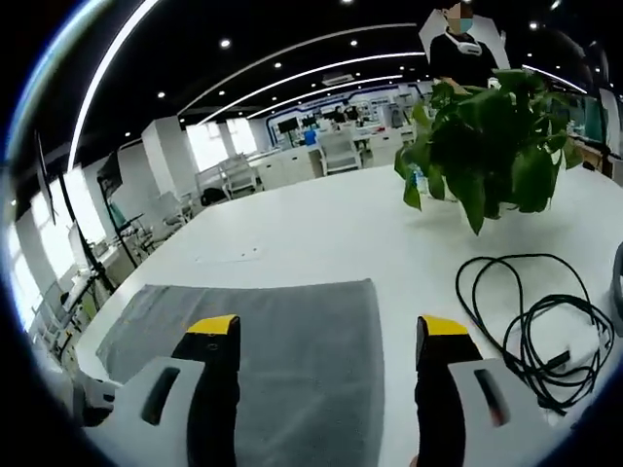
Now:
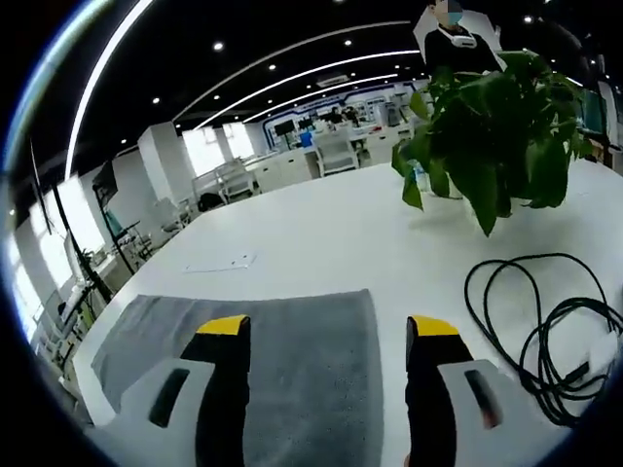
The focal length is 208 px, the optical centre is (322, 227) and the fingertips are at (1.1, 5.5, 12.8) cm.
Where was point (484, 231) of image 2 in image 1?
[474, 231]
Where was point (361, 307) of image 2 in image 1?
[365, 295]
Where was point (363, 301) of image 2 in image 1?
[366, 289]
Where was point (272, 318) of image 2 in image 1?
[282, 304]
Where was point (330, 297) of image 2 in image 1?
[337, 285]
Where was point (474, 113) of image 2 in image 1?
[468, 128]
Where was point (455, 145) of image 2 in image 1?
[452, 154]
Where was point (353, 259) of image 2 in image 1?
[357, 252]
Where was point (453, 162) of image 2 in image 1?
[450, 169]
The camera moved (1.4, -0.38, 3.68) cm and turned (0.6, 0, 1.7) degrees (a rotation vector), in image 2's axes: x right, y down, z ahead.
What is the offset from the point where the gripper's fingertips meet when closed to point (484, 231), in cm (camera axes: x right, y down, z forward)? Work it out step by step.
In image 1: (474, 231)
Lens distortion: too large to triangulate
Depth ~ 19.5 cm
Right of the camera ~ 19.6 cm
Down from the camera ~ 0.4 cm
From the fingertips = (right, down, depth) - fingertips = (19.6, 0.4, 19.5) - (1.1, 5.5, 12.8) = (18.5, -5.1, 6.7) cm
Between the fingers? no
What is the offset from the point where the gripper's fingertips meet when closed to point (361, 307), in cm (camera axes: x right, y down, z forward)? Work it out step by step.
In image 1: (365, 295)
Lens distortion: too large to triangulate
Depth ~ 25.4 cm
Right of the camera ~ 5.2 cm
Down from the camera ~ 10.5 cm
From the fingertips = (right, down, depth) - fingertips = (5.2, 10.5, 25.4) - (1.1, 5.5, 12.8) = (4.1, 5.0, 12.6) cm
Between the fingers? no
